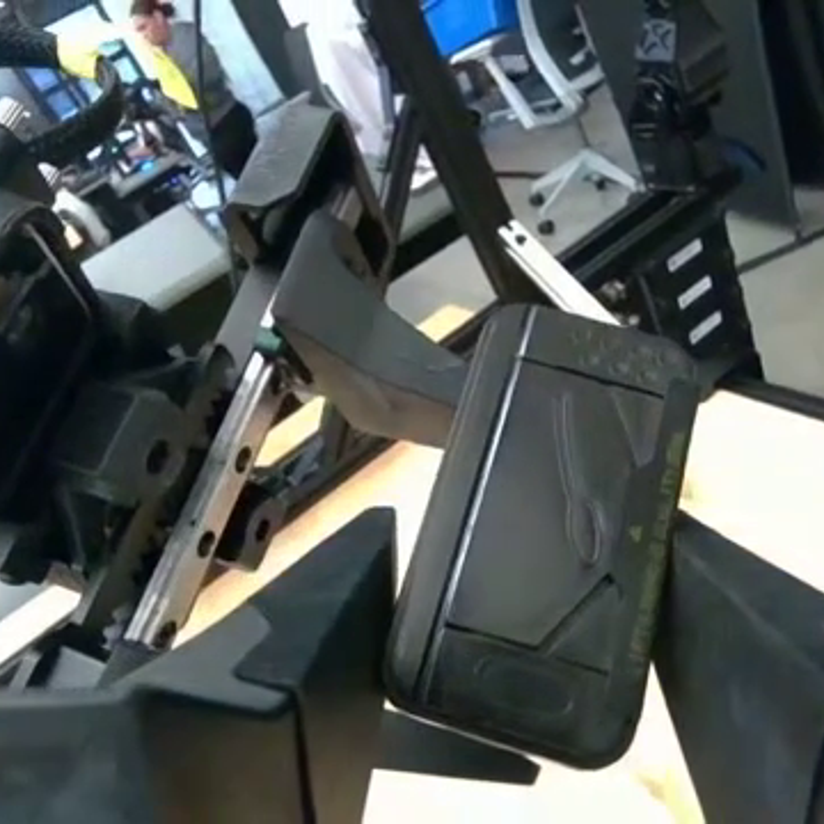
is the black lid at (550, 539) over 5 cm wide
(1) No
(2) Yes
(1)
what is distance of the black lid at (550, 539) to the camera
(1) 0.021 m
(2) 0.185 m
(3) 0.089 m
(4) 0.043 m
(3)
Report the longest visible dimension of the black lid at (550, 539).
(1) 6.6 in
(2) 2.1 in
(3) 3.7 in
(2)
